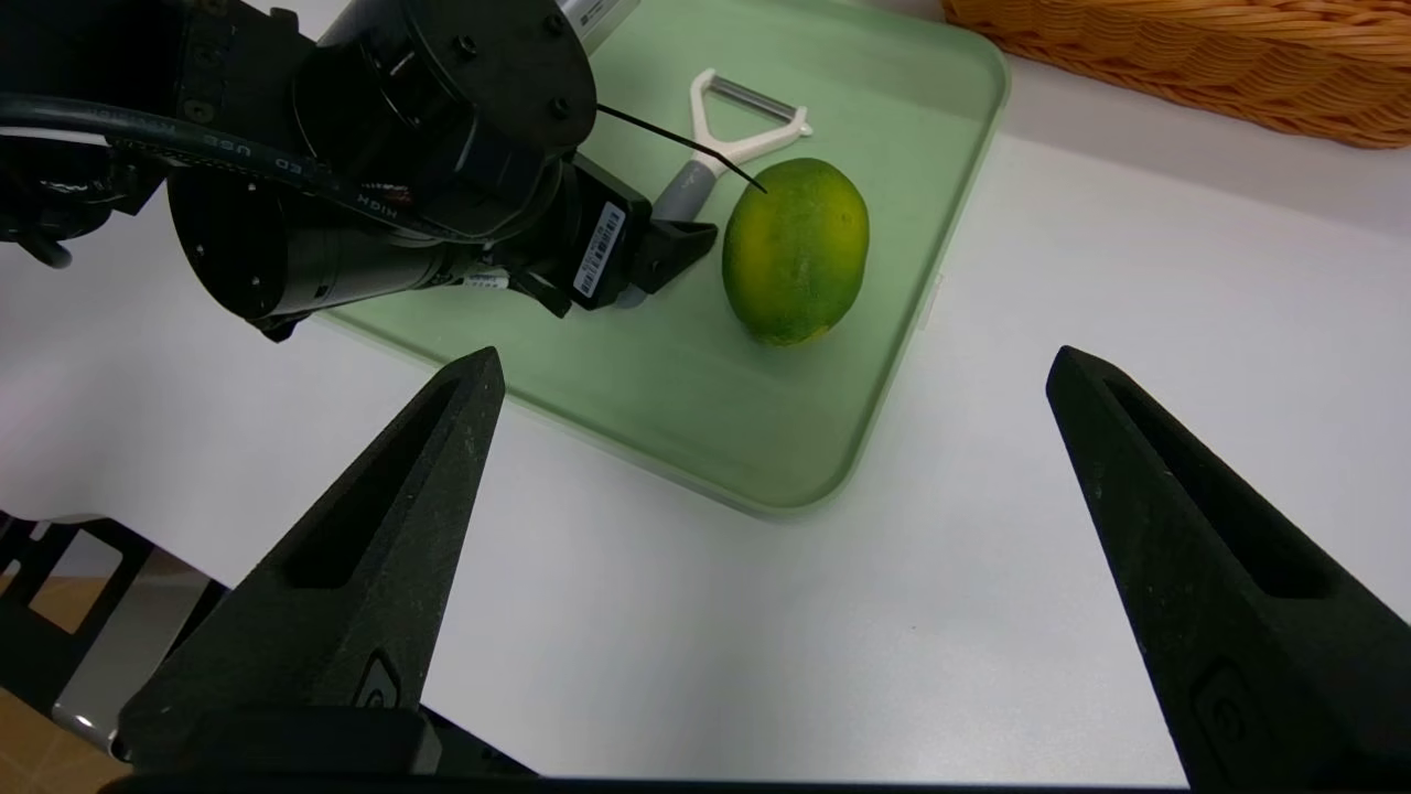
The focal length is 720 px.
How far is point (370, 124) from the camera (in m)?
0.18
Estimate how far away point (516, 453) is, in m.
0.35
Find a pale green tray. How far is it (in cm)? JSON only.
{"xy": [742, 417], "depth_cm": 33.9}
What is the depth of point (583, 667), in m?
0.32
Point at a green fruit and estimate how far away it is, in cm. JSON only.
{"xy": [796, 233], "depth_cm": 29.2}
